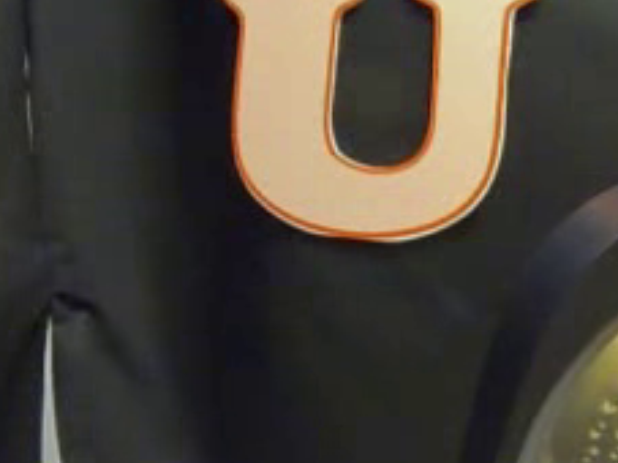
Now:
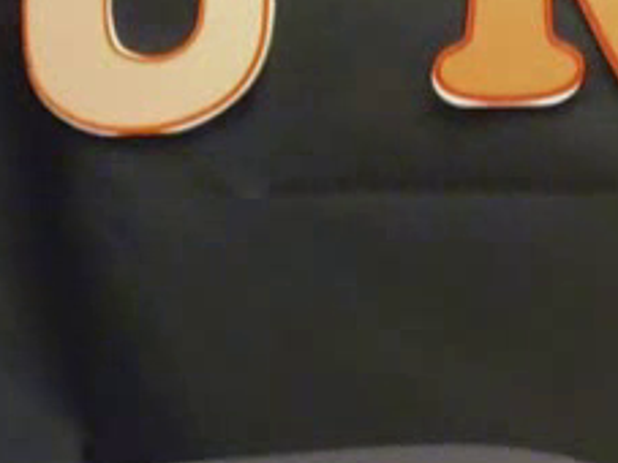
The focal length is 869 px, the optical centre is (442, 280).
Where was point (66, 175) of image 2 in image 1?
[257, 260]
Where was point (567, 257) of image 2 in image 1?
out of view
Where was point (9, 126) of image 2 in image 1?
[188, 199]
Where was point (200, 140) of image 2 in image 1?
[412, 251]
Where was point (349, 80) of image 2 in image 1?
[560, 213]
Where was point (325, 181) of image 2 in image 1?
[532, 304]
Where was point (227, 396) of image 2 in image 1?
out of view
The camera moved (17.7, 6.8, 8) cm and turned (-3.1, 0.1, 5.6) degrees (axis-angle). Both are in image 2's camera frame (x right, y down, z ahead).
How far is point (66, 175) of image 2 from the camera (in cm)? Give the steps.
In image 1: (257, 260)
Lens distortion: too large to triangulate
Depth ≈ 77.6 cm
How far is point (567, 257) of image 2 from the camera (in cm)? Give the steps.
In image 1: out of view, so can't triangulate
Depth ≈ 67.9 cm
